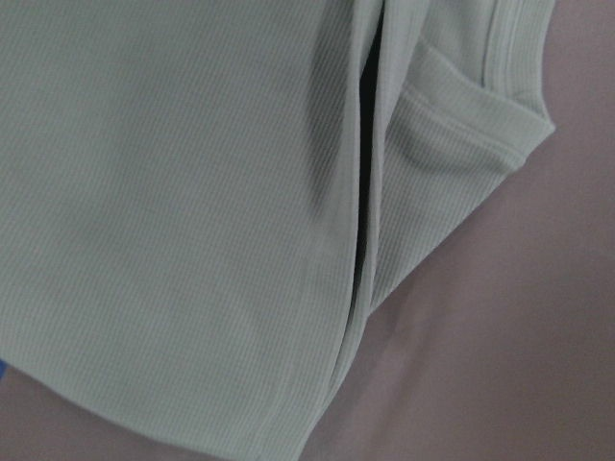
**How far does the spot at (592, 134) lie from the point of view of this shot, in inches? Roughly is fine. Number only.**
8

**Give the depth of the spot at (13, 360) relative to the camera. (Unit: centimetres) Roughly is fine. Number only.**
19

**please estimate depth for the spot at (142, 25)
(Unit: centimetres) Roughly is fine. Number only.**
18

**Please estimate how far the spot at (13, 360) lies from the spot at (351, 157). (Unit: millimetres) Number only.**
166

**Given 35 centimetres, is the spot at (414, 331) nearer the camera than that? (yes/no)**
yes

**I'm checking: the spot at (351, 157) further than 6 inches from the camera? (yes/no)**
yes

